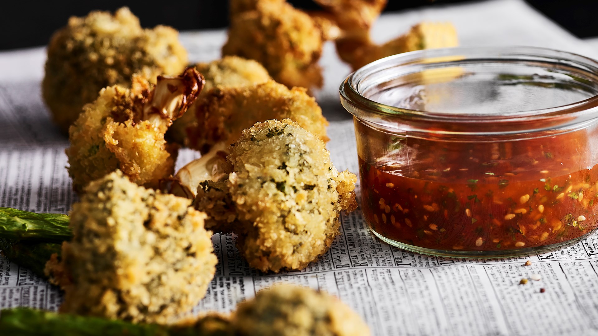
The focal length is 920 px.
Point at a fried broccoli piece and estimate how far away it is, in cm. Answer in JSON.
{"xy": [135, 254], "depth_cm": 23.5}
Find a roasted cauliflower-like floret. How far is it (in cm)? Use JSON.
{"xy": [251, 110], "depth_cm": 32.7}
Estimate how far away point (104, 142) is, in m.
0.307
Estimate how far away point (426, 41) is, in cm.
41.0
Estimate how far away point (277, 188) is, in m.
0.263
